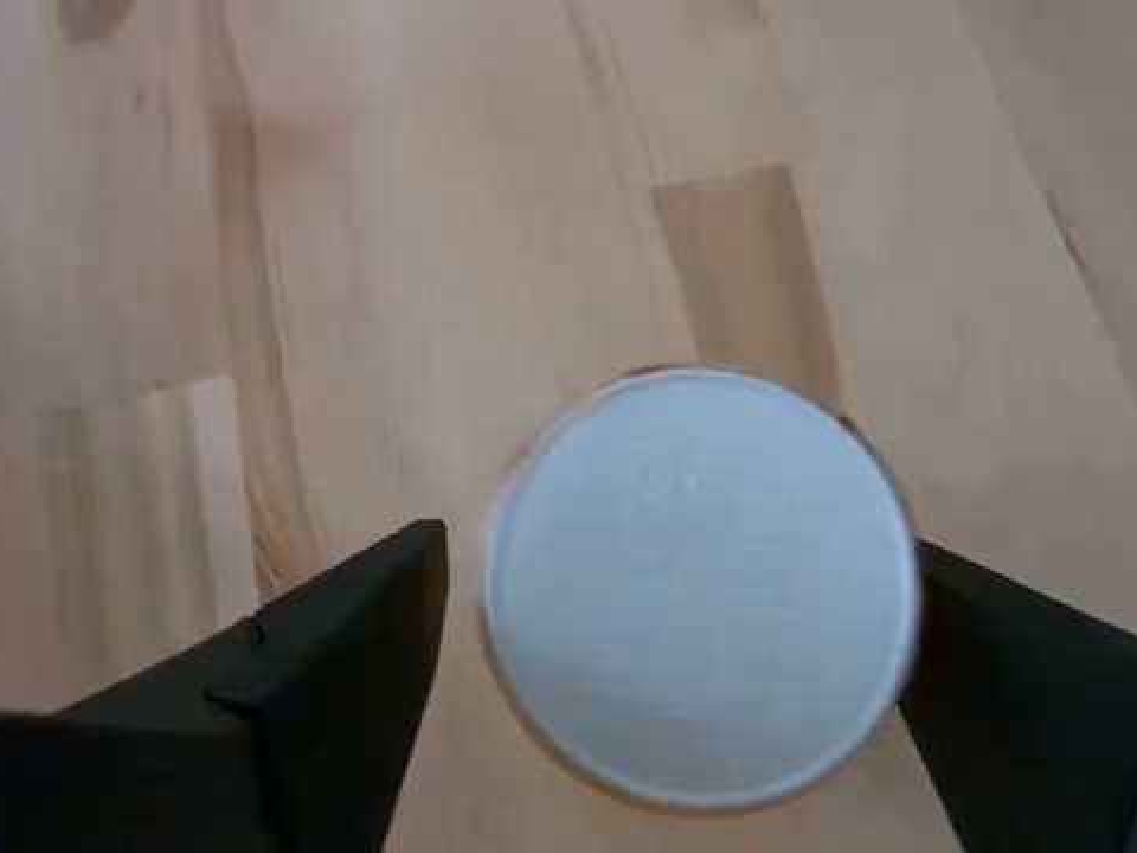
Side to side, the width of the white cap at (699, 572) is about 4.3 centimeters.
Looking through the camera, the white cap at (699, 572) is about 7.6 centimeters away.
